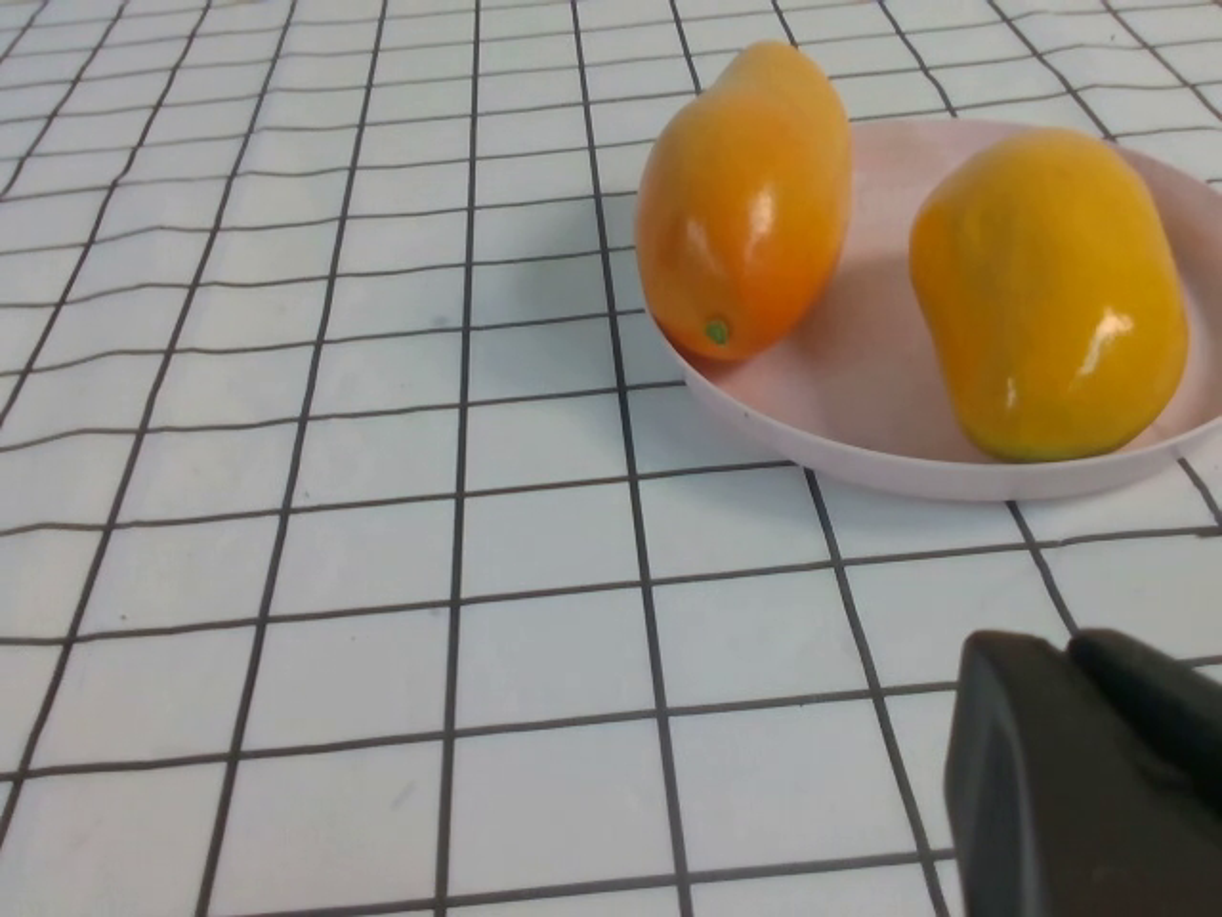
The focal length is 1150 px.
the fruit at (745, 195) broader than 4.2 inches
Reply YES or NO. NO
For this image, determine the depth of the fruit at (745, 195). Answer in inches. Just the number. 12.1
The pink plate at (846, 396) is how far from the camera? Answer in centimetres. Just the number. 33.4
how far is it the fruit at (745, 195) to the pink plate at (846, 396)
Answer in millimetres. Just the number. 67
